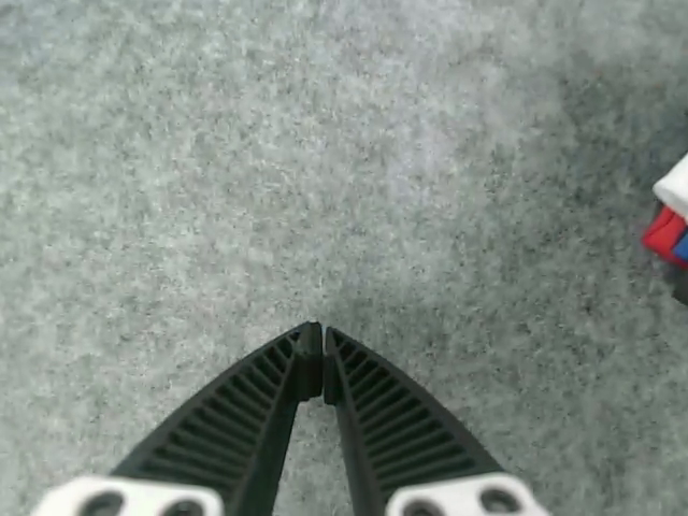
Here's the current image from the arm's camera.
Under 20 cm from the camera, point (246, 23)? yes
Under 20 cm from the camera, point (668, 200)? yes
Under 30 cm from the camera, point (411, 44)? yes
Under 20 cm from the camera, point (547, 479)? yes
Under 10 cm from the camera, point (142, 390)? no
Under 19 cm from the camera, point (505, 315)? yes
